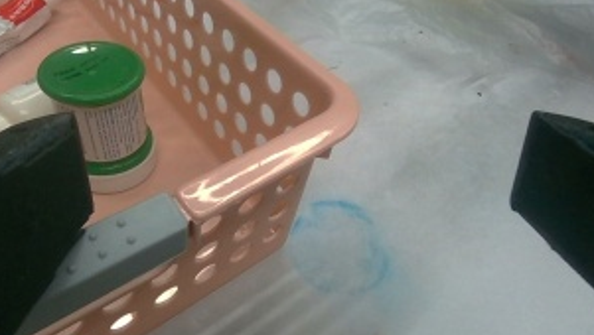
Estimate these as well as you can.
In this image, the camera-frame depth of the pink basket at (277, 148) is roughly 11.3 centimeters.
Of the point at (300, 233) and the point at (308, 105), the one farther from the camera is the point at (300, 233).
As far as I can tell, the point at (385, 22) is 33.7 centimeters from the camera.
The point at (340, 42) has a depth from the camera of 30.9 centimeters.
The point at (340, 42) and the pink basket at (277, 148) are 21.7 centimeters apart.
